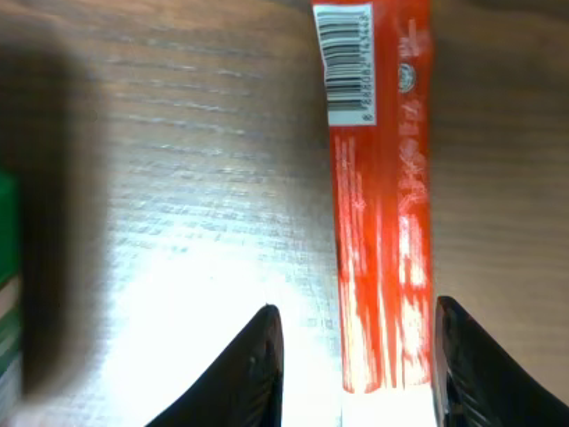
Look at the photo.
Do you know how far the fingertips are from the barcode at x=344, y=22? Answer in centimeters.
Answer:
8.2 cm
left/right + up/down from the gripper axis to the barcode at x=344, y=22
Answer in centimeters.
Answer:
0.1 cm to the left, 5.8 cm up
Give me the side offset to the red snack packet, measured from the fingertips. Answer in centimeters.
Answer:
0.6 cm to the right
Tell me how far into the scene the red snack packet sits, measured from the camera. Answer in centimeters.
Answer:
12.3 cm
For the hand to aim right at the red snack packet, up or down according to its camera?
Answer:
Up
